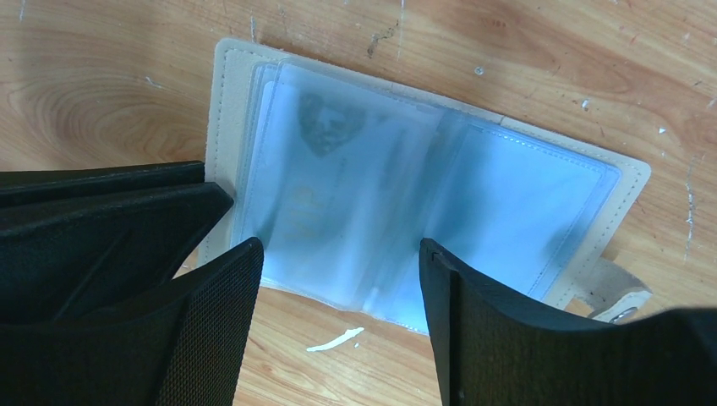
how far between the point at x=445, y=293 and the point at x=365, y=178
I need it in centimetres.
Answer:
5.4 cm
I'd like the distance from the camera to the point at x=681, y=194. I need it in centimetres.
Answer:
13.7 cm
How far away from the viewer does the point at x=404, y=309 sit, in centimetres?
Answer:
16.6 cm
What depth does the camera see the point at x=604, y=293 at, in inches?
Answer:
5.7 in
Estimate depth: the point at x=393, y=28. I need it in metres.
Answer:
0.128 m
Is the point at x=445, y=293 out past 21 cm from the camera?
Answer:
no
